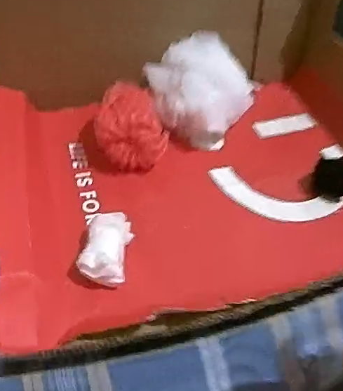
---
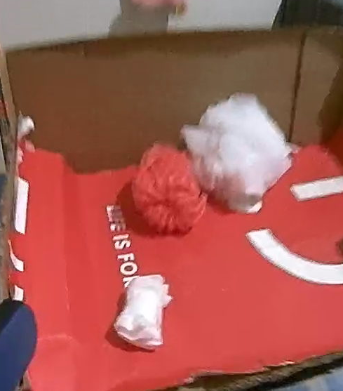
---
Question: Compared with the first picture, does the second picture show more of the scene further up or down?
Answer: up

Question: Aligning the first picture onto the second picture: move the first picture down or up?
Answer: down

